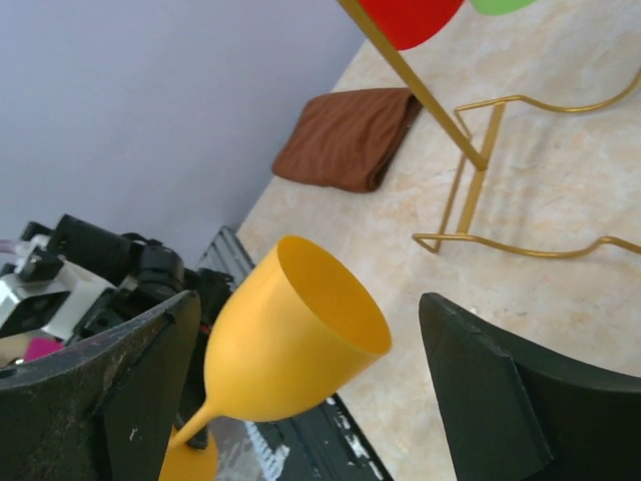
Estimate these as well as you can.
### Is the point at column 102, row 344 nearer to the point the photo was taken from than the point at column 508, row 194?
yep

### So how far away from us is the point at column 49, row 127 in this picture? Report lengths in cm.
approximately 63.3 cm

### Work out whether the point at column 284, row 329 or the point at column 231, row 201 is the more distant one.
the point at column 231, row 201

